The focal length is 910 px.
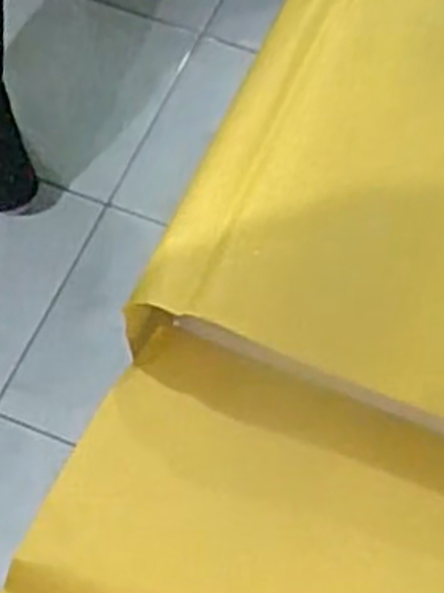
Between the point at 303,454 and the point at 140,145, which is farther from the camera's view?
the point at 140,145

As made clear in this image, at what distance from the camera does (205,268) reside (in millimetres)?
621

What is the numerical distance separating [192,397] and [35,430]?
2.506 ft

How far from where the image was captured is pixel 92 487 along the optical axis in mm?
587

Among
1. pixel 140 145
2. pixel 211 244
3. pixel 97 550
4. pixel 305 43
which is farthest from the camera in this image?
pixel 140 145

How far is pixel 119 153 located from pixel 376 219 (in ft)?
3.411

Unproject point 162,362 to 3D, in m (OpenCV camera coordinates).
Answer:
(-0.041, 0.046, 0.633)

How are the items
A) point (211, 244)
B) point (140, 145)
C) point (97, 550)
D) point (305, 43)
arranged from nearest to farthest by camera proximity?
point (97, 550)
point (211, 244)
point (305, 43)
point (140, 145)

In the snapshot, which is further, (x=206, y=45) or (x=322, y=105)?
(x=206, y=45)

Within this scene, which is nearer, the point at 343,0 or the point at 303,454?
the point at 303,454

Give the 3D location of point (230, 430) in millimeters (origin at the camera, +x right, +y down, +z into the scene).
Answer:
(6, 92, 617)

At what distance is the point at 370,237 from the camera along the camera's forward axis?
24.80 inches

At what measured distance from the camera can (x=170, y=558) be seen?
569 millimetres

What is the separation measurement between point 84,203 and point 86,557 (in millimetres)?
1007

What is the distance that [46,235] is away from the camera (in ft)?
4.772

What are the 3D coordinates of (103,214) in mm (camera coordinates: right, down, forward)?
(-191, -130, 1495)

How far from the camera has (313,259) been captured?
62.5 cm

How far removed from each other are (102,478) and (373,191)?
273mm

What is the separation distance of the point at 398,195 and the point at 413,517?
22.2cm

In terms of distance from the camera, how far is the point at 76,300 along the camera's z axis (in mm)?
1389

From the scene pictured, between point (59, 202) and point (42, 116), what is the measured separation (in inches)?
9.92

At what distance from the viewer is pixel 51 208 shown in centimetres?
149.2

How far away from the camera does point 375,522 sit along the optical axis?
1.921 feet
